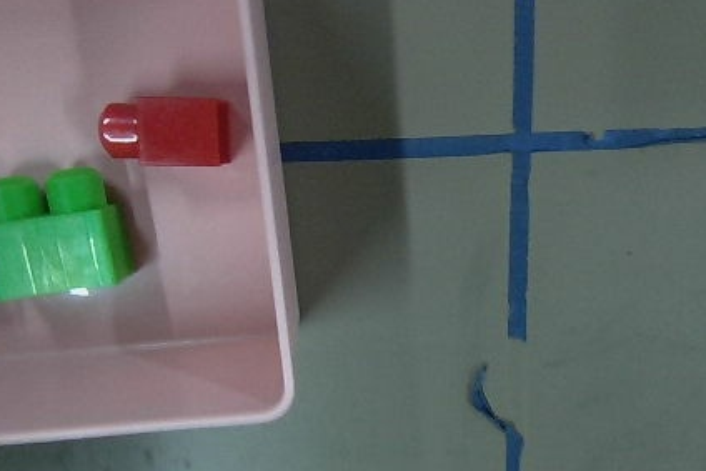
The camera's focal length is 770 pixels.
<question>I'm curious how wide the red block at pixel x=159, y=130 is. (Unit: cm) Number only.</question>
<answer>3.1</answer>
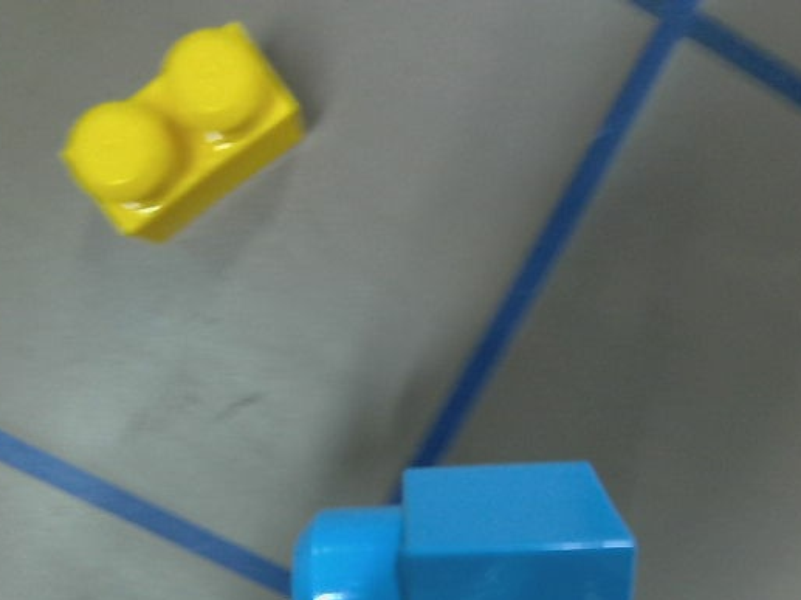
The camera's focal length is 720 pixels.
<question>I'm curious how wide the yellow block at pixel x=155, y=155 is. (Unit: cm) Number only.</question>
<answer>4.2</answer>
